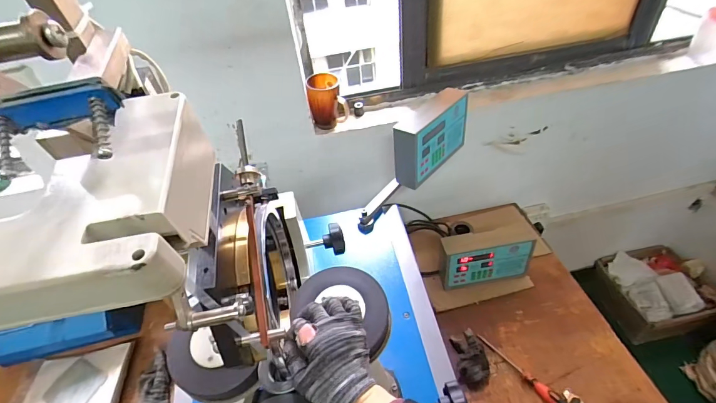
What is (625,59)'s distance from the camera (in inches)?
40.14

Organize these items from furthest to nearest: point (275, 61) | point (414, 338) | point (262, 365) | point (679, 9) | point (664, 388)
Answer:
point (664, 388)
point (679, 9)
point (275, 61)
point (414, 338)
point (262, 365)

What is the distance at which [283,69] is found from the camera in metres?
0.798

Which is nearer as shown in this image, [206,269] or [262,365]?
[206,269]

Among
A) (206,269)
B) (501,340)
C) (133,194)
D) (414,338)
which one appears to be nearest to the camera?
(133,194)

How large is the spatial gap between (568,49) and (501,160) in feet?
1.084

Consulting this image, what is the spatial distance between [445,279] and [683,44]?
0.902 meters

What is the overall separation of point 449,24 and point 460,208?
1.725 feet

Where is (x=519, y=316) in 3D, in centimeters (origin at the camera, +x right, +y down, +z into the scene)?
(40.1, 28.5, 91.6)

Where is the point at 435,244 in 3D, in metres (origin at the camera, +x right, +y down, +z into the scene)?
(0.221, 0.123, 1.057)

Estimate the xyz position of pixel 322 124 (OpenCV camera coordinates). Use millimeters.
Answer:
(-88, -190, 917)

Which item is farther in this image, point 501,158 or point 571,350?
point 501,158

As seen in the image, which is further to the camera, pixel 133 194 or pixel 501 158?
pixel 501 158

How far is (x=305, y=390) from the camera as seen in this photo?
1.364 ft

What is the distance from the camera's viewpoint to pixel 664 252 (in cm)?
150.4

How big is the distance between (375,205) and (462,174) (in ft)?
1.251

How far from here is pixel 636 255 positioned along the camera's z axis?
147.2 cm

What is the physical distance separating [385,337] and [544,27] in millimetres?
852

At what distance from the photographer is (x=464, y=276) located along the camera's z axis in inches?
37.81

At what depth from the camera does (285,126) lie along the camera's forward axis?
890 mm

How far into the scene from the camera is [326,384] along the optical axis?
40.6 centimetres

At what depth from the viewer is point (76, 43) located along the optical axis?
229mm

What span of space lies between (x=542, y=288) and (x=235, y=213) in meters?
0.806
